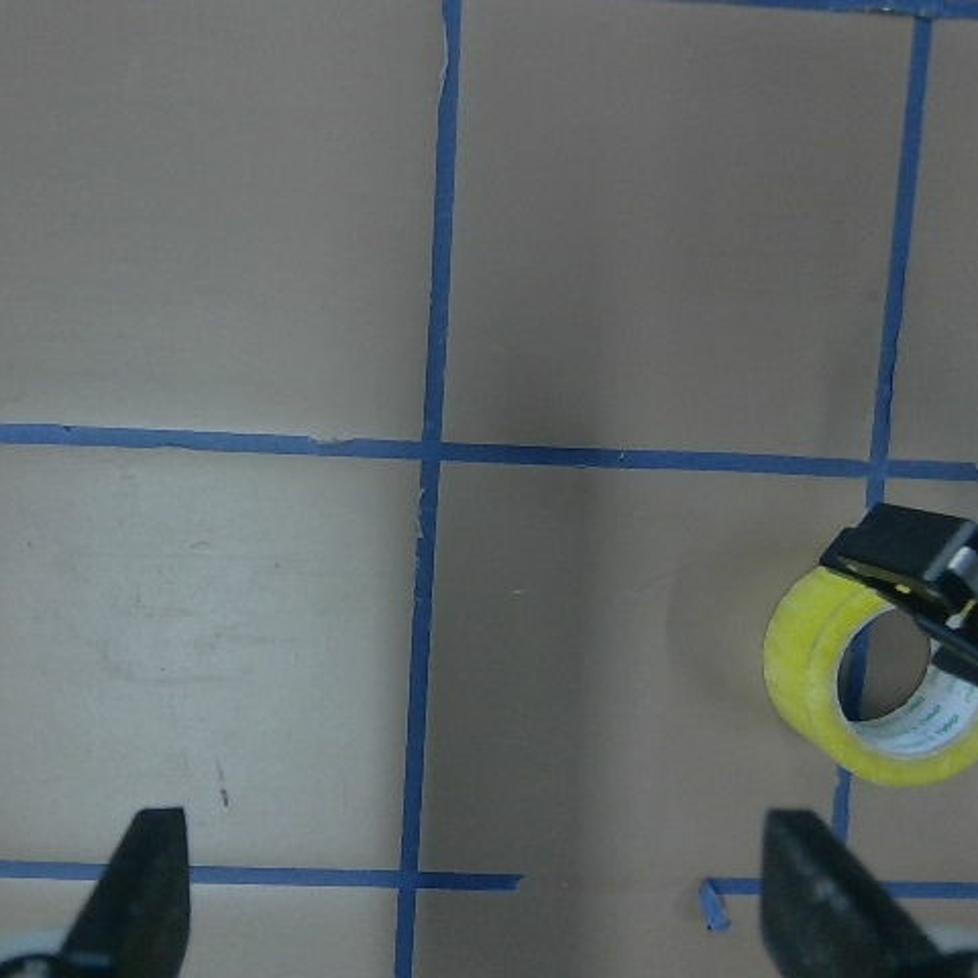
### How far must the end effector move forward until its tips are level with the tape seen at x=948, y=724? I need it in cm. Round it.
Approx. 32 centimeters.

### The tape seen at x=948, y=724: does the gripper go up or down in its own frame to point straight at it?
Down.

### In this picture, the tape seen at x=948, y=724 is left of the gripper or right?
Right.

